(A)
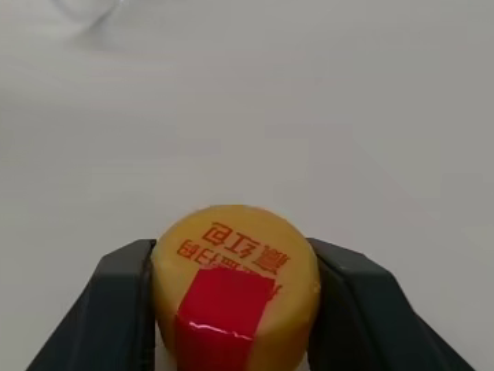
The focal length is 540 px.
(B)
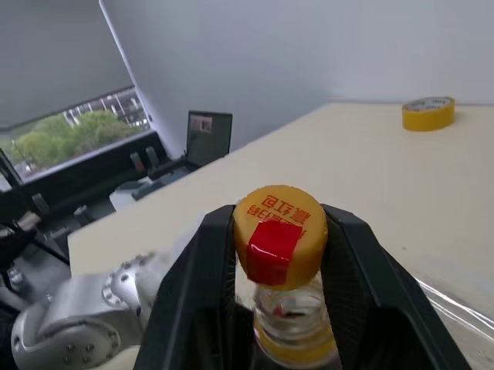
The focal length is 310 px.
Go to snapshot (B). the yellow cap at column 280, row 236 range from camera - 7.9 centimetres
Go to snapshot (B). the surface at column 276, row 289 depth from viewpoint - 8.4 centimetres
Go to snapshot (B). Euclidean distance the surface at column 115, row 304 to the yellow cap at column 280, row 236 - 17.3 centimetres
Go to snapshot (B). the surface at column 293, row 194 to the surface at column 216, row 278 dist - 3.7 centimetres
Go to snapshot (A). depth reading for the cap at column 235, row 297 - 8.1 centimetres
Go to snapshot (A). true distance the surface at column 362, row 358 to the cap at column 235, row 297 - 2.0 centimetres
